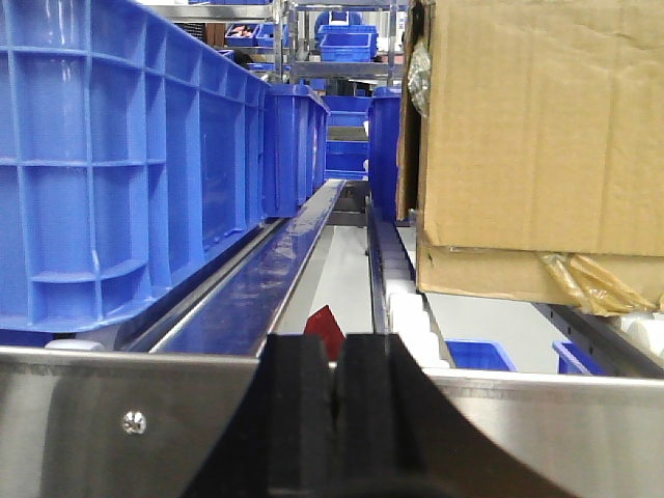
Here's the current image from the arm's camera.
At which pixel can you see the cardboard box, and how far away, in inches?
column 540, row 136, 12.4 inches

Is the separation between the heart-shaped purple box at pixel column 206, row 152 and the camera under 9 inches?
No heart-shaped purple box visible.

